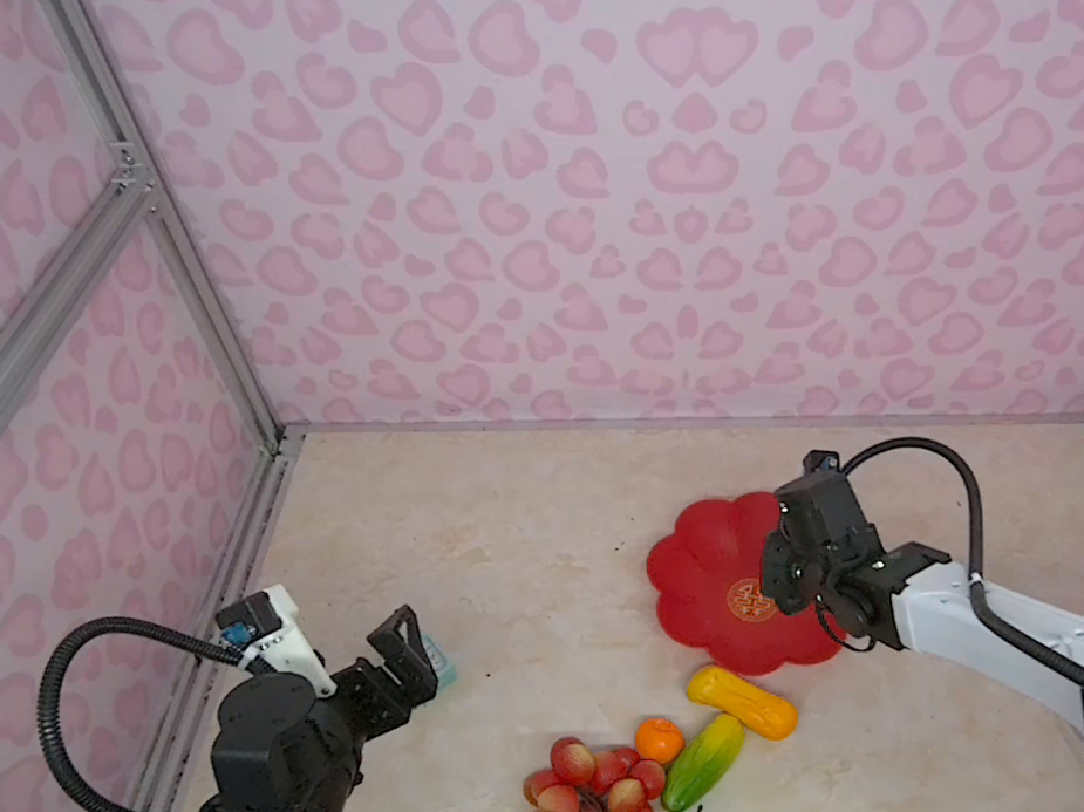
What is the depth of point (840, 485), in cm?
73.4
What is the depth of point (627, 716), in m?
0.951
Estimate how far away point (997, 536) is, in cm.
111.5
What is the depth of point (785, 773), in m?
0.911
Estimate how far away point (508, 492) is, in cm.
117.2
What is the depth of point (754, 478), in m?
1.189
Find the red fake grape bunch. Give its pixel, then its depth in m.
(594, 799), 0.856 m
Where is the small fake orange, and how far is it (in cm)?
(659, 739), 89.1 cm
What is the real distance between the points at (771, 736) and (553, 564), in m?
0.342
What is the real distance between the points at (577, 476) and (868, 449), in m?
0.467
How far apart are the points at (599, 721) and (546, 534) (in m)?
0.270
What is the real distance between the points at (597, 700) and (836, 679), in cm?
26.8
